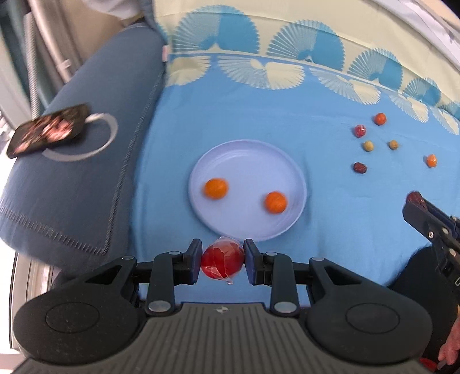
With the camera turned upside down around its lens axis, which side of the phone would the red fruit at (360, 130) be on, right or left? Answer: Left
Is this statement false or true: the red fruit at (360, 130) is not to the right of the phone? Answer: False
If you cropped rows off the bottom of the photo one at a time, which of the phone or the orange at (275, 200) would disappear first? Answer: The orange
